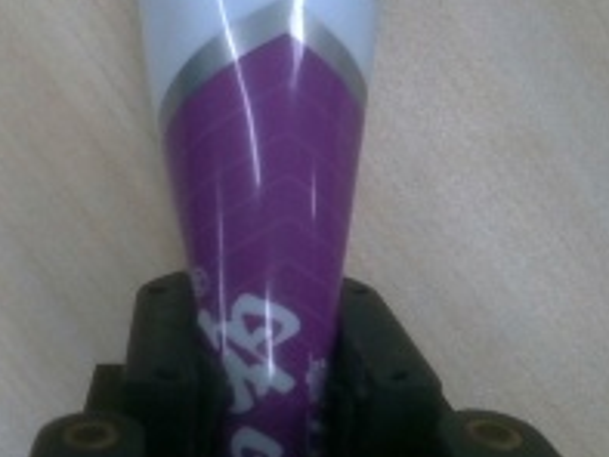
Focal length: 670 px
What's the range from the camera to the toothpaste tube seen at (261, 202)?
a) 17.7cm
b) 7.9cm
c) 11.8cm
b) 7.9cm
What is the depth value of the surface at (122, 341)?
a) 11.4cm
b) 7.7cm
a) 11.4cm
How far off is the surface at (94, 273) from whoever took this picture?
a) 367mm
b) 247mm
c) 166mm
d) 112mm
d) 112mm
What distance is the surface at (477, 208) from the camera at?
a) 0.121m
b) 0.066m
a) 0.121m
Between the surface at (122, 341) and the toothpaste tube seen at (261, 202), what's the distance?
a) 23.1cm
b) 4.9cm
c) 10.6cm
b) 4.9cm
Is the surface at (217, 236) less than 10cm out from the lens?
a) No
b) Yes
b) Yes
